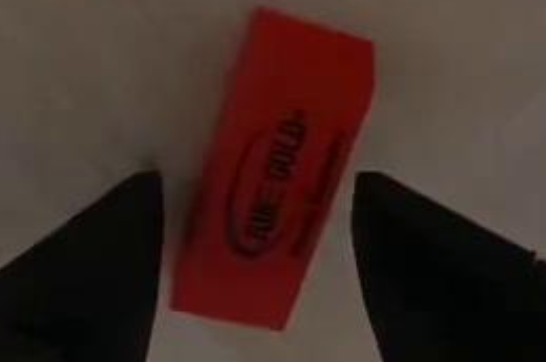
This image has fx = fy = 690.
How wide is the red eraser near (302, 83) where the fingers would close on it? Roughly is fine. -> 2 centimeters
Length of the red eraser near (302, 83)? Roughly is fine. -> 5 centimeters
Please report the distance between the lens and the red eraser near (302, 83). Roughly is fine. -> 10 centimeters
